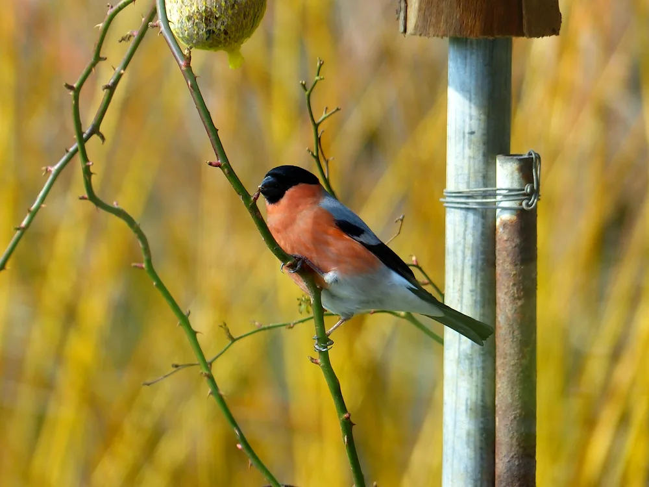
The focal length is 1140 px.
- the bird at <346, 254> length estimate: 146 millimetres
- the bird at <346, 254> distance from viewpoint: 602 millimetres
